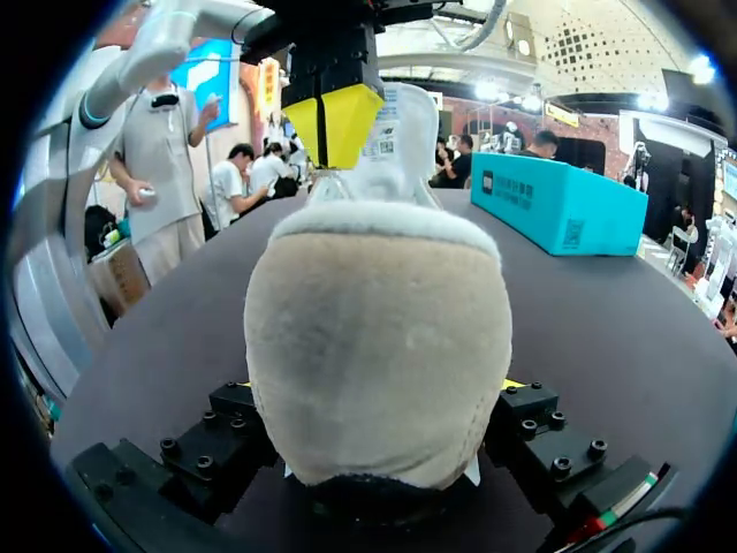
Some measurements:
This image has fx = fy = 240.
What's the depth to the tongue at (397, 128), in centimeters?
roughly 12.1 cm
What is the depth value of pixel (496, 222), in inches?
roughly 17.3 in
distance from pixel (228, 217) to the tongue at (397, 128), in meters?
roughly 1.760 m
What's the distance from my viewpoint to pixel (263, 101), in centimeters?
roughly 311.1 cm
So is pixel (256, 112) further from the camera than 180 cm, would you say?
yes
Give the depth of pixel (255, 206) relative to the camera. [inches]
roughly 63.7 in
